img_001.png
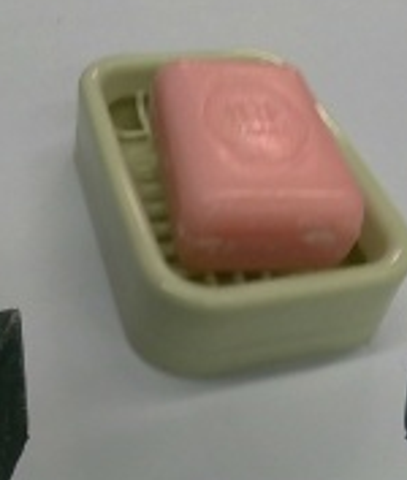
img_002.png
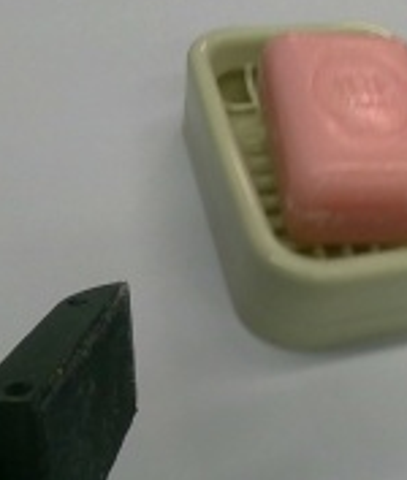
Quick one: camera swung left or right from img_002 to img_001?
right
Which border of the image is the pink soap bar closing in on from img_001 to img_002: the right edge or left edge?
right edge
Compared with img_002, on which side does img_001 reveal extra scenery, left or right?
right
